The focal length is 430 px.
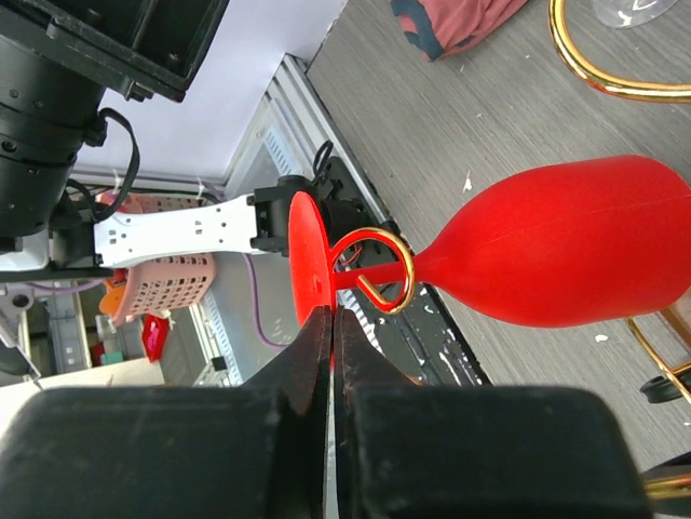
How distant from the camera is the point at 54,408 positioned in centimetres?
3.4

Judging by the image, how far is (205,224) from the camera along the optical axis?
0.464 metres

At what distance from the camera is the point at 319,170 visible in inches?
23.34

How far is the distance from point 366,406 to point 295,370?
0.054 meters

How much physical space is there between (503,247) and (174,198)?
762 mm

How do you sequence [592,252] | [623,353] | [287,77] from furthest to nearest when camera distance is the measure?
1. [287,77]
2. [623,353]
3. [592,252]

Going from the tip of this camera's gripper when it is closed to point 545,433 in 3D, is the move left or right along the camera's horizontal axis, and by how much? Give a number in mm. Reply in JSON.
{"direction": "right", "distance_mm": 18}

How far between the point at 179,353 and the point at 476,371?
10.498 feet

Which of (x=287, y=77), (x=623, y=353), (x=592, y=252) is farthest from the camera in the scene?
(x=287, y=77)

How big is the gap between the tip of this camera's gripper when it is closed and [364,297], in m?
0.405

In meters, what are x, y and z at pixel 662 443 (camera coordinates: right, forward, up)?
(0.248, 0.322, -0.138)

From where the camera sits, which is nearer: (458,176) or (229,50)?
(458,176)

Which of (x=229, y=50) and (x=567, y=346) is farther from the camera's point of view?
(x=229, y=50)

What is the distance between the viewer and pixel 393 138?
51.3 centimetres

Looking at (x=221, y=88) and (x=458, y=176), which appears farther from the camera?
(x=221, y=88)

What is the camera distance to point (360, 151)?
21.88 inches

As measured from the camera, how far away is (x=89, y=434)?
3.2 centimetres

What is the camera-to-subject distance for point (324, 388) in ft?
0.265

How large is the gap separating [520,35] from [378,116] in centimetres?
18.5

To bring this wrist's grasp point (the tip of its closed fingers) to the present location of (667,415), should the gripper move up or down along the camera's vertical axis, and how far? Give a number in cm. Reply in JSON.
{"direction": "down", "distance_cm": 9.7}

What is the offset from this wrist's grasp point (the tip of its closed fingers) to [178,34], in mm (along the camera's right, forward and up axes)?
(-62, 19, 110)

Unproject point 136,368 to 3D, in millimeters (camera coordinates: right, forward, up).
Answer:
(-1753, 3637, -894)

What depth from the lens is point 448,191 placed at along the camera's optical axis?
1.503ft

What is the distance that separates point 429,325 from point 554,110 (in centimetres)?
24.9

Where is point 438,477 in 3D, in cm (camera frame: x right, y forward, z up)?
(0.7, 3.0, -1.5)

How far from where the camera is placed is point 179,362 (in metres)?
3.282

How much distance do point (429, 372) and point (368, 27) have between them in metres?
0.432
